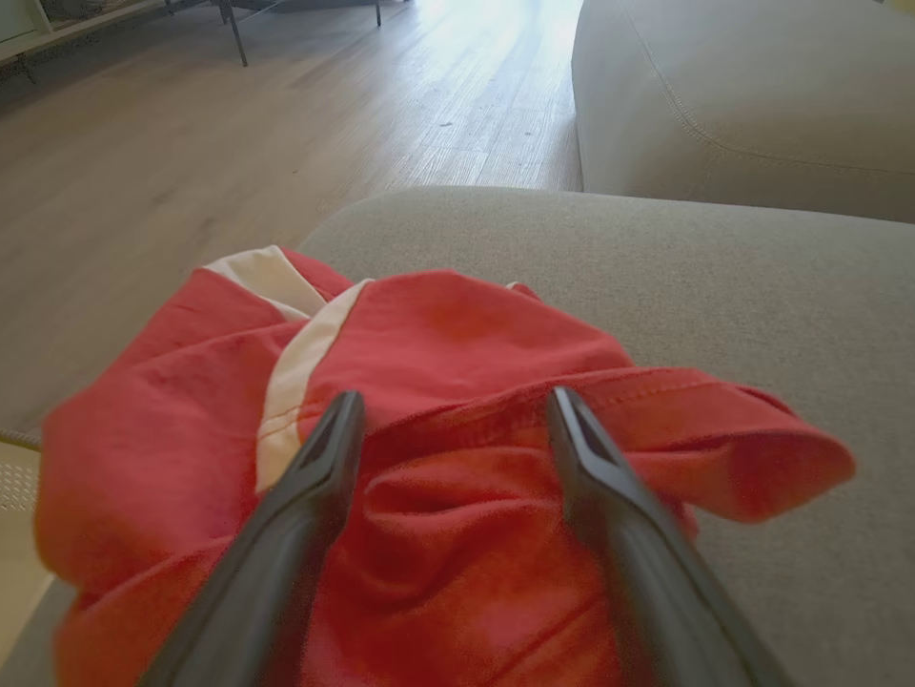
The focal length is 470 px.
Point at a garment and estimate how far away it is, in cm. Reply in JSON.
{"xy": [458, 602], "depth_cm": 7.9}
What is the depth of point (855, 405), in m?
0.168
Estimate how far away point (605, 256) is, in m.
0.243
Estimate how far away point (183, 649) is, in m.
0.054
